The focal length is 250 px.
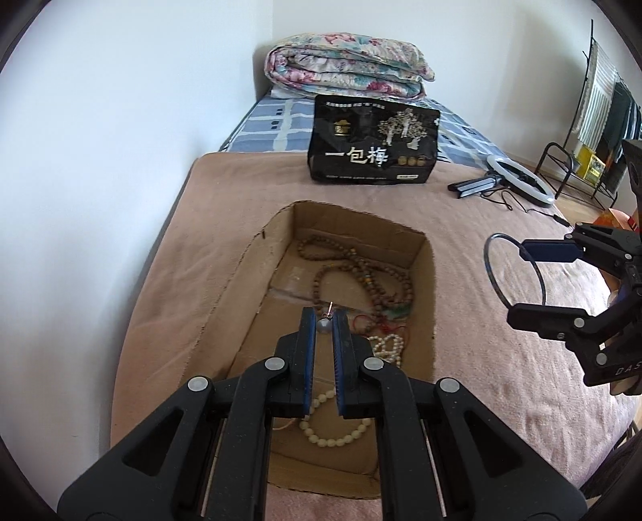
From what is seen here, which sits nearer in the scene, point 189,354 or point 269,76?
point 189,354

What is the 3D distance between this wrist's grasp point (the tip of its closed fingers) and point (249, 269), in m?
0.118

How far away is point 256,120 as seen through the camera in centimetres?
69.5

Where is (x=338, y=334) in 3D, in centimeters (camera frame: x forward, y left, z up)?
(9.7, -0.7, -3.3)

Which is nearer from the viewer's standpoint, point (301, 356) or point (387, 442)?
point (387, 442)

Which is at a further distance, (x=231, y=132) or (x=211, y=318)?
(x=231, y=132)

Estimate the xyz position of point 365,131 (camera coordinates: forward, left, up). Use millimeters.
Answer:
(363, -70, 197)

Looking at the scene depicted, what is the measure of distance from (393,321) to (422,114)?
1.130ft

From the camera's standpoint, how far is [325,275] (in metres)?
0.278

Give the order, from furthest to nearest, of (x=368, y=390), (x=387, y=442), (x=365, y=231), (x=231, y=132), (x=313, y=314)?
(x=231, y=132)
(x=365, y=231)
(x=313, y=314)
(x=368, y=390)
(x=387, y=442)

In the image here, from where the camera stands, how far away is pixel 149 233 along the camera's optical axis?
298mm

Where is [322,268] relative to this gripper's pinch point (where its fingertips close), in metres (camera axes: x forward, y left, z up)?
(0.151, -0.001, 0.018)

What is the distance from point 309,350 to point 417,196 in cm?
39.5

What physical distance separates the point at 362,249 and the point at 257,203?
0.590 ft

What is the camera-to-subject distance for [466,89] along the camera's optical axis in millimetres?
1196

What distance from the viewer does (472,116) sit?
4.407 feet

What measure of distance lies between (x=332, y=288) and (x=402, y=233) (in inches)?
3.86

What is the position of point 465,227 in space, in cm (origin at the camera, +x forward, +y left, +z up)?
(36.6, -24.0, 4.3)

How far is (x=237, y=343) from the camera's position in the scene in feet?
0.692

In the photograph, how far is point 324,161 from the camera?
1.244 ft

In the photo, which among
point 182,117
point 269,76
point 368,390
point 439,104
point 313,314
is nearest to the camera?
point 368,390

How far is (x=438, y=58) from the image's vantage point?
106.1 centimetres

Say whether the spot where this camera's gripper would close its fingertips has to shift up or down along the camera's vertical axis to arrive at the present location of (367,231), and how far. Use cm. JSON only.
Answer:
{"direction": "up", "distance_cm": 6.0}

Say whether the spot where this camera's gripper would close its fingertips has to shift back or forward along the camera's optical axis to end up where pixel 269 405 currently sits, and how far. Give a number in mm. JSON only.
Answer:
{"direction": "back", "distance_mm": 66}

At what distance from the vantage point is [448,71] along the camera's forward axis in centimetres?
111.7

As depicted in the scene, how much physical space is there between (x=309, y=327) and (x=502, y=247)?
0.398 meters

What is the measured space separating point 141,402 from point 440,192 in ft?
1.817
